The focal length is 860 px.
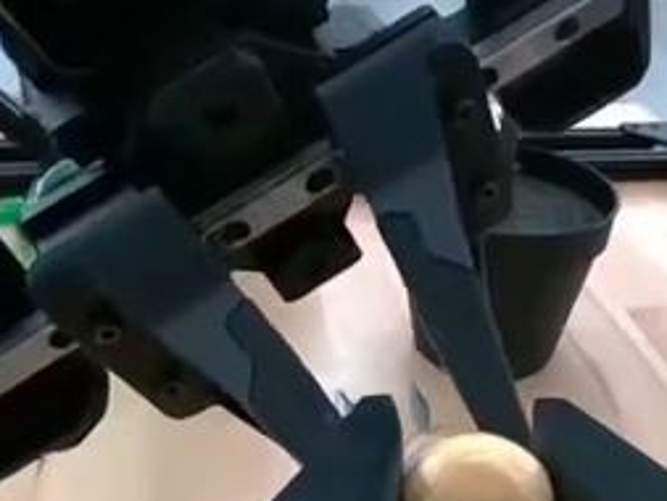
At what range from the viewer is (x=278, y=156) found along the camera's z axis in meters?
0.171

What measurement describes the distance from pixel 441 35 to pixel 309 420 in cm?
7.5

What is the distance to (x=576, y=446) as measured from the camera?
0.087m

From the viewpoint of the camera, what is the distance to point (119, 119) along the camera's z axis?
0.551ft

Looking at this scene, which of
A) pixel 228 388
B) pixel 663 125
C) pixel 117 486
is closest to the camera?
pixel 228 388

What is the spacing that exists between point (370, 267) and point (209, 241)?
1.246ft

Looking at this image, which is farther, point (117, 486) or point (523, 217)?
point (523, 217)

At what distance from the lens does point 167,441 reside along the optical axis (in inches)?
15.83

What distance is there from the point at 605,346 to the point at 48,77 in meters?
0.385

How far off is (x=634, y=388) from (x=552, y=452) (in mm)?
384

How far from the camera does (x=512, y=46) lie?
17.1cm

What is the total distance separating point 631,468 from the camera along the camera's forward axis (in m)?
0.081

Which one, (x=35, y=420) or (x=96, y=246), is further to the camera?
(x=35, y=420)

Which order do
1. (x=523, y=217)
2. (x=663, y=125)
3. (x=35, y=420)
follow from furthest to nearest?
(x=663, y=125), (x=523, y=217), (x=35, y=420)

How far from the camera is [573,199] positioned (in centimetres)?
45.1

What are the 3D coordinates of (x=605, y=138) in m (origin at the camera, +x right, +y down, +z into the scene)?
(0.232, -0.095, 0.719)

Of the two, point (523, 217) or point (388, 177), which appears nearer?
point (388, 177)

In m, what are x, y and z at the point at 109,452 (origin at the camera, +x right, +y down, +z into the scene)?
(-0.102, 0.093, 0.396)

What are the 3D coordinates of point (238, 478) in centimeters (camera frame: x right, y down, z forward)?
(-4.2, 10.2, 38.1)

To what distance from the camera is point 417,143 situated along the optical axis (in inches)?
6.14

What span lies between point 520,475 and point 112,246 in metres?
0.094

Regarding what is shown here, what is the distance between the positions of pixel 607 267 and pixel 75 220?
45.6 centimetres

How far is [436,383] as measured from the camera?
0.446 m
